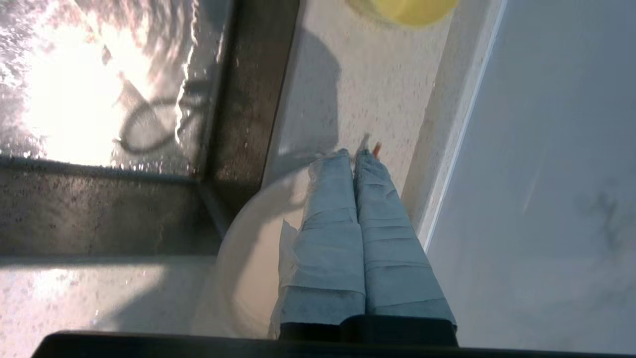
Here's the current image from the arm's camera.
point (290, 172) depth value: 287 millimetres
